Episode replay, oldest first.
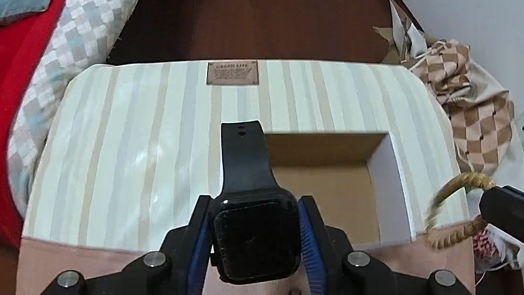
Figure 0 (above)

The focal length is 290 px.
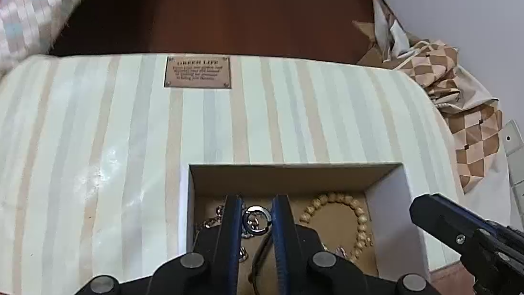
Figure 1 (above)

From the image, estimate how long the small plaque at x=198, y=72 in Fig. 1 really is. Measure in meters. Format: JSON {"estimate_m": 0.075}
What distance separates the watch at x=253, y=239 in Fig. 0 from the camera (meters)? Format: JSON {"estimate_m": 0.103}
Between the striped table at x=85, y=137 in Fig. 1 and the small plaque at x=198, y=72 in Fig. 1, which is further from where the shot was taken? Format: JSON {"estimate": "small plaque"}
